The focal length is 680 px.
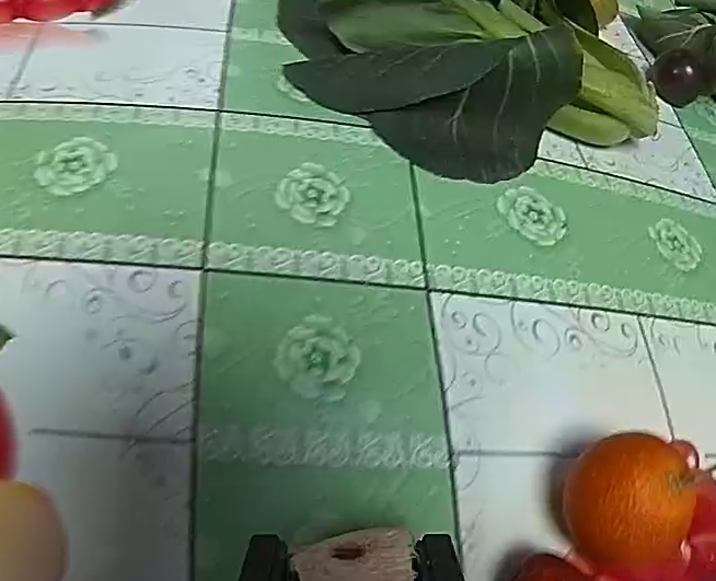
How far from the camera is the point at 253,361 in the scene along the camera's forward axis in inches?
6.06

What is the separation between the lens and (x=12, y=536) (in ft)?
0.387

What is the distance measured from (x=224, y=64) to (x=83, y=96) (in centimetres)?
4.8

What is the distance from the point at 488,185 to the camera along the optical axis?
0.207m

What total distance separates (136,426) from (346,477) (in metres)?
0.047

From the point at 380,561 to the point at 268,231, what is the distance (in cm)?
9.9

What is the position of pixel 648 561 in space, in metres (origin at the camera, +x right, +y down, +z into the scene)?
(0.064, 0.057, 0.129)

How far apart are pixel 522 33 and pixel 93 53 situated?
0.468 feet

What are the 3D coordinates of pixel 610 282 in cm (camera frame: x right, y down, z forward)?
(7.7, -0.4, 19.8)

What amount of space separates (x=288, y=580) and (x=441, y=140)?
0.144 meters

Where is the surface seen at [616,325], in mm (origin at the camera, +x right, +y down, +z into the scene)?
(76, 9, 188)

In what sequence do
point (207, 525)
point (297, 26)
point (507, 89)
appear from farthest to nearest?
point (297, 26), point (507, 89), point (207, 525)

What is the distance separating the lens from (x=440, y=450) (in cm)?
15.2

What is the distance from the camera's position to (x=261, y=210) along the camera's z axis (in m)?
0.180

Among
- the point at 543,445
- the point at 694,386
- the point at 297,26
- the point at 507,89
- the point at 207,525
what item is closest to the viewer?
the point at 207,525

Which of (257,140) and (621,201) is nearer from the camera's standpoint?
(257,140)

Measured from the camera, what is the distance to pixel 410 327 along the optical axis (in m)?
0.170

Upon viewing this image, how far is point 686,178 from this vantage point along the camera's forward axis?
24.5cm

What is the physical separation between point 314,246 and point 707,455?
0.410 feet

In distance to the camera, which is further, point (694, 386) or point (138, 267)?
point (694, 386)

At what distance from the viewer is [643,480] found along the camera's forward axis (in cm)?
12.7

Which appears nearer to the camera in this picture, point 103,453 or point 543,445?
point 103,453

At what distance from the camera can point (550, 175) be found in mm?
220
